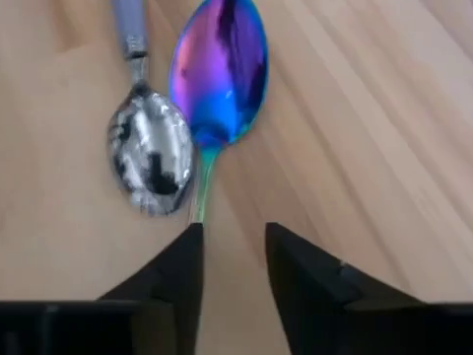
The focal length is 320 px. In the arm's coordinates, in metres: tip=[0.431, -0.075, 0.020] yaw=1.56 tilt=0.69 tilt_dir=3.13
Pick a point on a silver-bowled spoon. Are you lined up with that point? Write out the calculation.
Silver-bowled spoon: at (150, 146)
Going straight down, the gripper lands at: (234, 243)
Offset right in the picture ≈ -0.035 m
Offset up in the picture ≈ 0.038 m
Picture right, in the arm's axes = (cos(yaw), sin(yaw)) = (cos(1.56), sin(1.56)) = (0.011, 1.000)
Picture up, in the arm's axes = (-sin(yaw), cos(yaw)) = (-1.000, 0.011)
Move = offset right × picture right + offset up × picture up = -0.035 × (0.011, 1.000) + 0.038 × (-1.000, 0.011) = (-0.038, -0.035) m
Goal = tip + move = (0.431, -0.075) + (-0.038, -0.035) = (0.393, -0.110) m
Length of the move = √((-0.038)² + (-0.035)²) = 0.052 m
Lined up (within 0.02 m)? 0.052 ≥ 0.02, so no
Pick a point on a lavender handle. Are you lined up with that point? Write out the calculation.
Lavender handle: at (126, 16)
Going straight down, the gripper lands at: (234, 243)
Offset right in the picture ≈ -0.051 m
Offset up in the picture ≈ 0.105 m
Picture right, in the arm's axes = (cos(yaw), sin(yaw)) = (cos(1.56), sin(1.56)) = (0.011, 1.000)
Picture up, in the arm's axes = (-sin(yaw), cos(yaw)) = (-1.000, 0.011)
Move = offset right × picture right + offset up × picture up = -0.051 × (0.011, 1.000) + 0.105 × (-1.000, 0.011) = (-0.106, -0.050) m
Goal = tip + move = (0.431, -0.075) + (-0.106, -0.050) = (0.325, -0.125) m
Length of the move = √((-0.106)² + (-0.050)²) = 0.117 m
Lined up (within 0.02 m)? 0.117 ≥ 0.02, so no
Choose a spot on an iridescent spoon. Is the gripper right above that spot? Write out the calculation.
Iridescent spoon: at (218, 75)
Going straight down, the gripper lands at: (234, 243)
Offset right in the picture ≈ -0.008 m
Offset up in the picture ≈ 0.068 m
Picture right, in the arm's axes = (cos(yaw), sin(yaw)) = (cos(1.56), sin(1.56)) = (0.011, 1.000)
Picture up, in the arm's axes = (-sin(yaw), cos(yaw)) = (-1.000, 0.011)
Move = offset right × picture right + offset up × picture up = -0.008 × (0.011, 1.000) + 0.068 × (-1.000, 0.011) = (-0.068, -0.007) m
Goal = tip + move = (0.431, -0.075) + (-0.068, -0.007) = (0.363, -0.082) m
Length of the move = √((-0.068)² + (-0.007)²) = 0.068 m
Lined up (within 0.02 m)? 0.068 ≥ 0.02, so no
